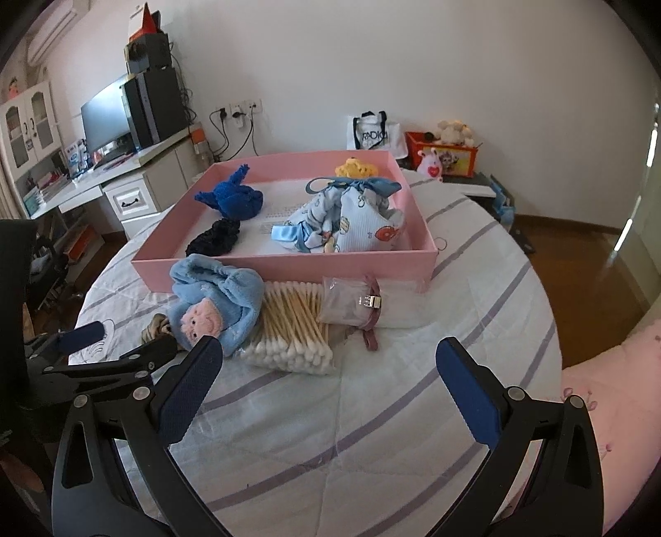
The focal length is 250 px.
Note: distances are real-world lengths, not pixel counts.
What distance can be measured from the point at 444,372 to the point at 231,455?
0.464 ft

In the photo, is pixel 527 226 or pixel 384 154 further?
pixel 527 226

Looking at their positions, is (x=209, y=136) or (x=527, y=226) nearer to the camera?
(x=209, y=136)

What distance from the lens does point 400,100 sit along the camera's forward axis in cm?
105.3

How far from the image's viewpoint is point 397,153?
3.666ft

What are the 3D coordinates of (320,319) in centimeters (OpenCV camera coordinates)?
(-0.5, 3.6, 18.3)

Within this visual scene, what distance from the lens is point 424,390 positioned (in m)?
0.153

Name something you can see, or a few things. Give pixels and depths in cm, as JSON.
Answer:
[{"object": "metal clip", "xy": [374, 301], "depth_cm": 17.5}, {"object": "tote bag", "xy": [372, 132], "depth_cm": 108.9}, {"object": "cotton swab pack", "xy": [289, 331], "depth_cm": 17.4}]

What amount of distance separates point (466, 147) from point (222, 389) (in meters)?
1.329

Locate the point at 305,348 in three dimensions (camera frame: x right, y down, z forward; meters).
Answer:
(-0.014, 0.053, 0.165)

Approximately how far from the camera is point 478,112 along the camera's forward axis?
1.020 metres

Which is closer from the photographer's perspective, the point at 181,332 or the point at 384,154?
the point at 181,332

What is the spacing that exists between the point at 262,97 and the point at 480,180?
47.76 inches

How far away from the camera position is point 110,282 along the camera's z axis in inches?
10.08

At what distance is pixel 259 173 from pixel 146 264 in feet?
0.810

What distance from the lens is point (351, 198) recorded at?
0.691 ft

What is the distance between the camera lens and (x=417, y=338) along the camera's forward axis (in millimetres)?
184

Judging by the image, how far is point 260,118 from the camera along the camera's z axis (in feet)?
3.801
